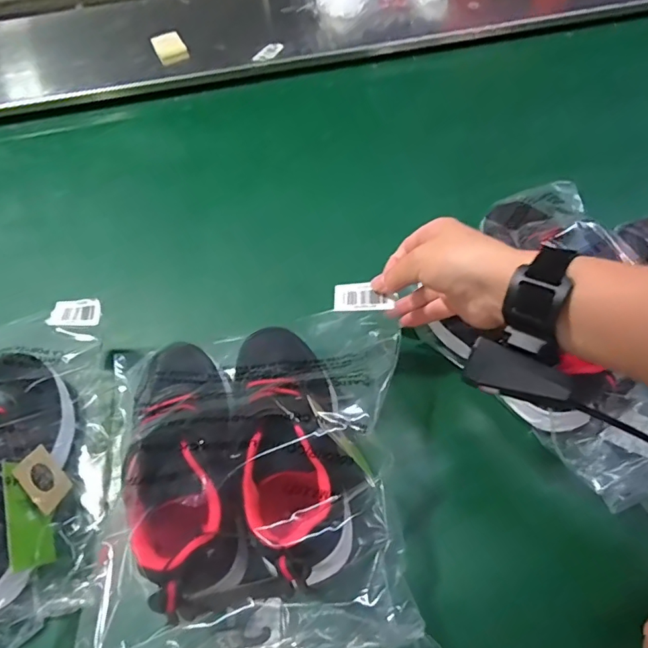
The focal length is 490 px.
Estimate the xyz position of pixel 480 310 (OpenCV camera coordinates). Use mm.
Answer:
(111, -8, 341)

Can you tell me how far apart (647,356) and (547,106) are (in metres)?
0.506

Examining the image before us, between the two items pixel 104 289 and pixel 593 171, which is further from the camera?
pixel 593 171

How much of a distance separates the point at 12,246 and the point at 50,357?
225mm

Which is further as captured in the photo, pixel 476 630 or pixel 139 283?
pixel 139 283

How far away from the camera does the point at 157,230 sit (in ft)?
1.909

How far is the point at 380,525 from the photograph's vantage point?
1.211 feet

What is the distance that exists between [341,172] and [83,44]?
49.8 centimetres

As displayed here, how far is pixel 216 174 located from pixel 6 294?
26.2cm

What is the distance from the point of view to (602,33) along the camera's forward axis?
0.721 m

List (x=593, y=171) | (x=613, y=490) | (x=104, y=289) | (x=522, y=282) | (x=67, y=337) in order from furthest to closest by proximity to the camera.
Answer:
(x=593, y=171)
(x=104, y=289)
(x=67, y=337)
(x=613, y=490)
(x=522, y=282)

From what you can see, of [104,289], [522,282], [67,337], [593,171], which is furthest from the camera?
[593,171]

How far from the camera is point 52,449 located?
16.48 inches

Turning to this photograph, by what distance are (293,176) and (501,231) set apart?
0.260 metres

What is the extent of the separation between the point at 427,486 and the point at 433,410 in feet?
0.228

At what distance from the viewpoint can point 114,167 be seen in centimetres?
64.9

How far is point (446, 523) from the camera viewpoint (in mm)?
370

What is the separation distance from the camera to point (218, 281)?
0.543m

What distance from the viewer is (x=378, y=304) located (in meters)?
0.415

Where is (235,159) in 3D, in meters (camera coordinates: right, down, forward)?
(-0.103, -0.193, 0.627)

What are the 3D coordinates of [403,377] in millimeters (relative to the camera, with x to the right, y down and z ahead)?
(74, 51, 442)

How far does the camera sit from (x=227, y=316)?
1.693ft

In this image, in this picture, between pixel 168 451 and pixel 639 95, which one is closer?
pixel 168 451
